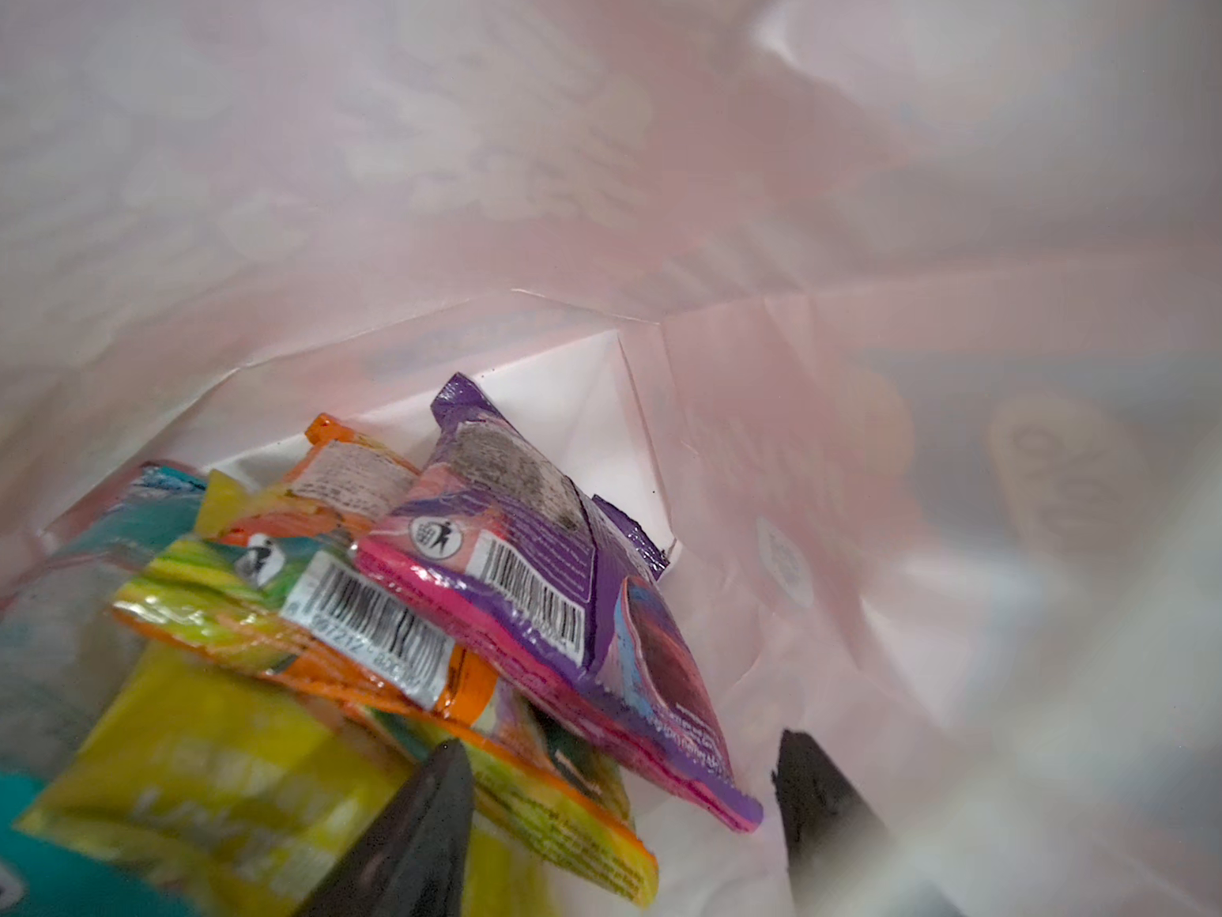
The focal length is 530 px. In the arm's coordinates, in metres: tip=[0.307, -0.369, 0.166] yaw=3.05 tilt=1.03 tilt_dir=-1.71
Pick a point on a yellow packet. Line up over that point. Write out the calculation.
Yellow packet: pixel (223, 786)
Spot straight below the gripper: (606, 791)
Offset right in the image ~ -0.070 m
Offset up in the image ~ -0.001 m
Image right, in the arm's axes = (cos(yaw), sin(yaw)) = (cos(3.05), sin(3.05)) = (-0.996, 0.091)
Image up, in the arm's axes = (-sin(yaw), cos(yaw)) = (-0.091, -0.996)
Move = offset right * image right + offset up * image up = -0.070 * (-0.996, 0.091) + (-0.001) * (-0.091, -0.996) = (0.070, -0.005) m
Goal = tip + move = (0.307, -0.369) + (0.070, -0.005) = (0.377, -0.374) m
Length of the move = sqrt(0.070**2 + (-0.005)**2) = 0.070 m
Lined up before moving (within 0.02 m)? 0.070 >= 0.02, so no
